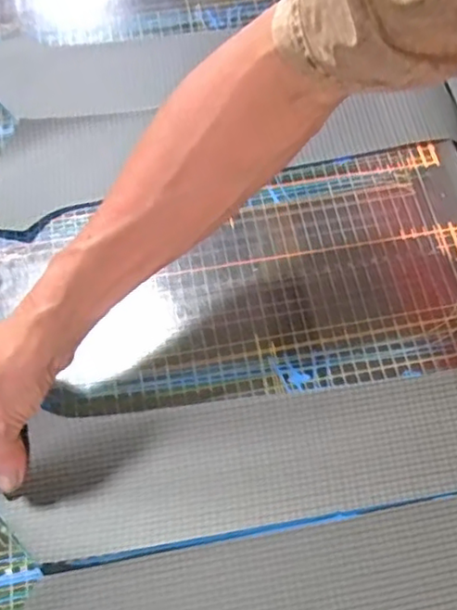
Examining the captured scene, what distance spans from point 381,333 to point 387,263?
6.2 centimetres

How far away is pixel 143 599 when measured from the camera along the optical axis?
1.194ft

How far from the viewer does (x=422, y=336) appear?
44.2cm

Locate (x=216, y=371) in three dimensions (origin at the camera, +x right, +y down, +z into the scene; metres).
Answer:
(-0.008, 0.049, 0.439)

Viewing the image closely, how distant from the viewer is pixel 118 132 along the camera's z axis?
552mm

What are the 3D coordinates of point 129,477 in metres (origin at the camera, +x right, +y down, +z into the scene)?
(-0.068, 0.118, 0.403)

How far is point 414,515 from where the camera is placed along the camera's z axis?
0.376 metres

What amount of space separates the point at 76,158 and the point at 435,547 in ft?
1.364

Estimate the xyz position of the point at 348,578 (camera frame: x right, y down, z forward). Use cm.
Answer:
(7.7, 17.6, 36.2)

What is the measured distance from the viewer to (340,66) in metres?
0.329

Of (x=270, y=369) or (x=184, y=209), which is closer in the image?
(x=184, y=209)

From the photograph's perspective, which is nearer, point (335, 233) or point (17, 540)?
point (17, 540)

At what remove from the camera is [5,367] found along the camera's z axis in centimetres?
35.8

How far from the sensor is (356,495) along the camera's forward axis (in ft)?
1.263

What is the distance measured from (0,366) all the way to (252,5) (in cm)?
44.6

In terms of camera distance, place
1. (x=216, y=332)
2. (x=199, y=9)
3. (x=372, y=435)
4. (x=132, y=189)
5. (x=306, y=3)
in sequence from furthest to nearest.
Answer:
(x=199, y=9) → (x=216, y=332) → (x=372, y=435) → (x=132, y=189) → (x=306, y=3)

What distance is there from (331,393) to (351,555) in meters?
0.113

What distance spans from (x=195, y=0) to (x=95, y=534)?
20.17 inches

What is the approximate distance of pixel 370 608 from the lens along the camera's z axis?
1.154ft

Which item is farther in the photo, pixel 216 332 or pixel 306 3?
pixel 216 332

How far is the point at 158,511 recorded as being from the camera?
0.389 metres

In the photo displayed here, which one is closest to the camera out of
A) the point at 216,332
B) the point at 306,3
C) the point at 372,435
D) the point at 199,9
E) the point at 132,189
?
the point at 306,3

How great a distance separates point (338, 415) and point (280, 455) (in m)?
0.051
